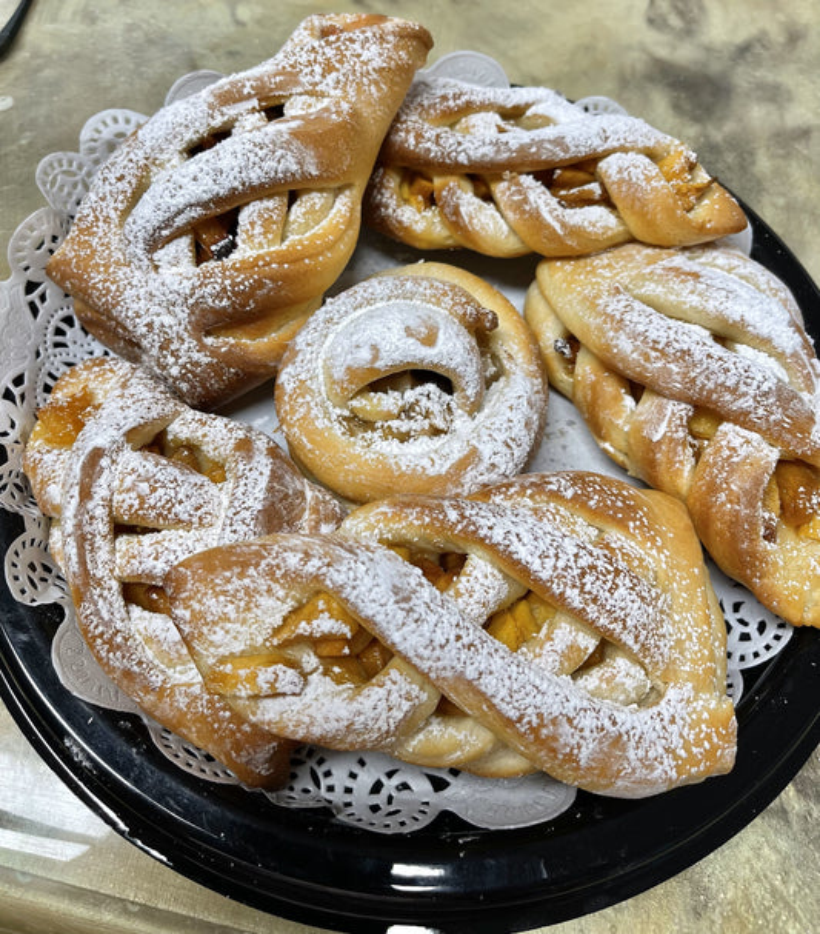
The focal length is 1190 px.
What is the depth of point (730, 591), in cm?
40.8
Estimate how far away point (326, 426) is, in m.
0.396
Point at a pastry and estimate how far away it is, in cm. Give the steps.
Position in the image: (479, 634)
Endpoints: (174, 611), (723, 653)
Size in the image = sqrt((723 - 174)^2 + (653 - 611)^2) = 551 px
Real size: about 16.0 cm
Depth = focal length * real size / size in the image = 1190 * 16.0 / 551 = 34.6 cm
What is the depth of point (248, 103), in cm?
41.9
